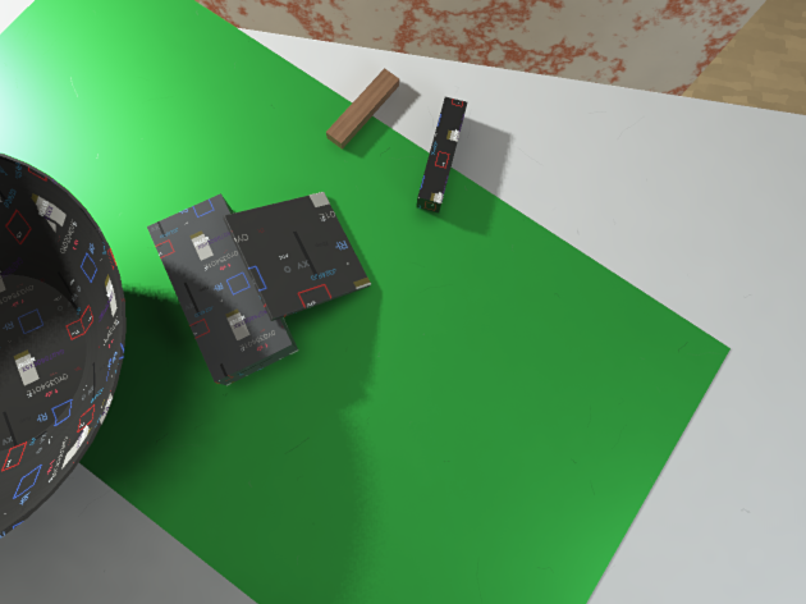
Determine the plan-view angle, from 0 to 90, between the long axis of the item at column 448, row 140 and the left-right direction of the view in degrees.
76 deg.

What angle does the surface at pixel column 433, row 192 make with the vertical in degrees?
89 deg.

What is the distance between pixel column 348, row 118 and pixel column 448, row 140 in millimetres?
76 mm.

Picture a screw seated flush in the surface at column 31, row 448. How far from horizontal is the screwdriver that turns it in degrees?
44 deg.

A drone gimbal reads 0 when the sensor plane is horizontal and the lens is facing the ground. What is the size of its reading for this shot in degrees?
13 deg.

